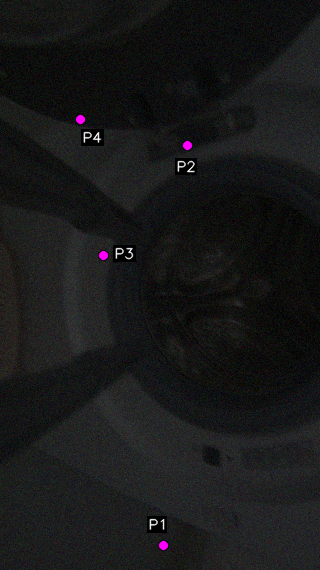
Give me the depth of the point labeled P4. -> It's roughly 31.8 cm from the lens.
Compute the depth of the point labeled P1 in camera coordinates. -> 105.0 cm, roughly.
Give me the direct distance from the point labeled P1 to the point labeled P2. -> My estimate is 156.4 cm.
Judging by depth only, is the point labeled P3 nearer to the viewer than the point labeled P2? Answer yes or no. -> no
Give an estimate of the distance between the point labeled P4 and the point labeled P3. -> Just about 18.6 cm.
